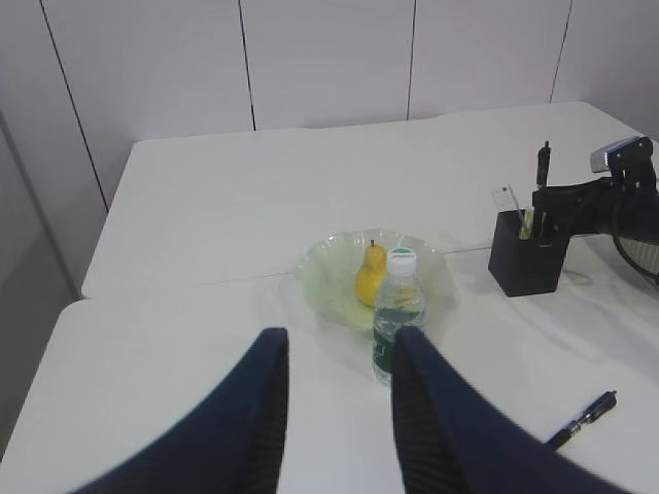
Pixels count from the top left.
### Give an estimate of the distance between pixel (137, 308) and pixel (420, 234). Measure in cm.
47.3 cm.

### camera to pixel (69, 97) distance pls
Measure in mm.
1165 mm.

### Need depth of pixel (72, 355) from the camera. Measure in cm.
67.3 cm.

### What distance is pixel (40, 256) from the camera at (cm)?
132.0 cm.

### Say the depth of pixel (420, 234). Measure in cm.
88.2 cm.

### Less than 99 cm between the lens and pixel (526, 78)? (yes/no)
No.

